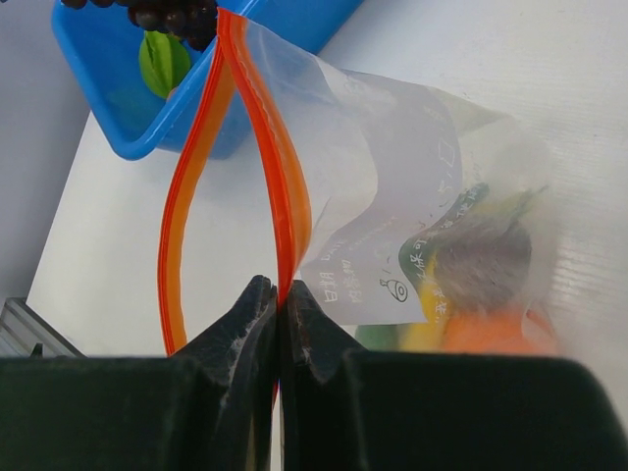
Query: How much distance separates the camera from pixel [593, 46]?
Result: 0.327 m.
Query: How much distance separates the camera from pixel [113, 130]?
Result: 0.392 m.
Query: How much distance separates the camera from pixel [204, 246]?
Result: 0.481 m.
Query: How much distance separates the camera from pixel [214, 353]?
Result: 0.083 m.
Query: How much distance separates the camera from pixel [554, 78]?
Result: 0.336 m.
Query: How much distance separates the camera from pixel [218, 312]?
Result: 0.455 m.
